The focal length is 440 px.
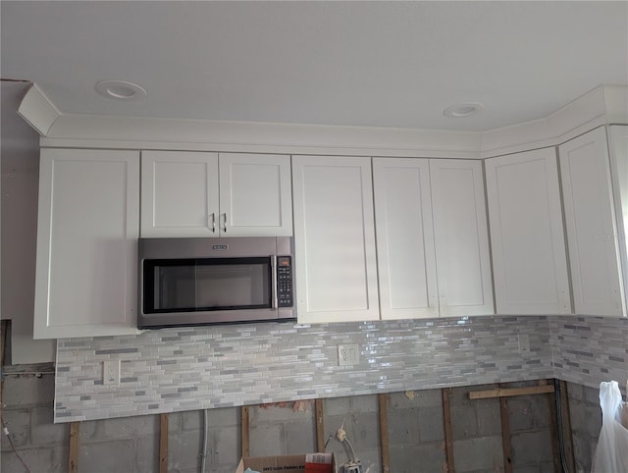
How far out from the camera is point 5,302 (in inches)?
84.0

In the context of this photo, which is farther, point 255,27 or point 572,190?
point 572,190

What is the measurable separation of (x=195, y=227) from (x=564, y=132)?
5.74 feet

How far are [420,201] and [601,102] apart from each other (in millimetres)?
849

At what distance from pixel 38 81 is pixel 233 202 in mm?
859

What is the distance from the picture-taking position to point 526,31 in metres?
1.37

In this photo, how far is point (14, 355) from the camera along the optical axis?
2062 mm

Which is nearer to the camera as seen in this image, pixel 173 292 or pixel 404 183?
pixel 173 292

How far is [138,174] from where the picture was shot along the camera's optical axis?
196 cm

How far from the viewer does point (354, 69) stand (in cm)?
157

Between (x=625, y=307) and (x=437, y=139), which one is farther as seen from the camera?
(x=437, y=139)

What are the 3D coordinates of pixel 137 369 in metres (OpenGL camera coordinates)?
(-0.84, -0.64, -2.10)

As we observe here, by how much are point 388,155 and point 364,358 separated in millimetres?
1060

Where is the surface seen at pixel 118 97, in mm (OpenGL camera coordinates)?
(-777, 551, -1741)

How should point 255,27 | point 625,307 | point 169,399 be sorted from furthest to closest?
point 169,399 > point 625,307 > point 255,27

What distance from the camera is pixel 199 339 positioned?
7.13 ft

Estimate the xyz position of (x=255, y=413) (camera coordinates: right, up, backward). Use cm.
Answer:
(-29, -88, -218)

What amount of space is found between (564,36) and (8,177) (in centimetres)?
250

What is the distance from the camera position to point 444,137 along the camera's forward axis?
88.0 inches

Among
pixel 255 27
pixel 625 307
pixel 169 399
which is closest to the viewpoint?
pixel 255 27

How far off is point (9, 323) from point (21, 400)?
1.22ft

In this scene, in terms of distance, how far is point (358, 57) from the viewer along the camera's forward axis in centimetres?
149

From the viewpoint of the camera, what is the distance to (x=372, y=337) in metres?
2.34
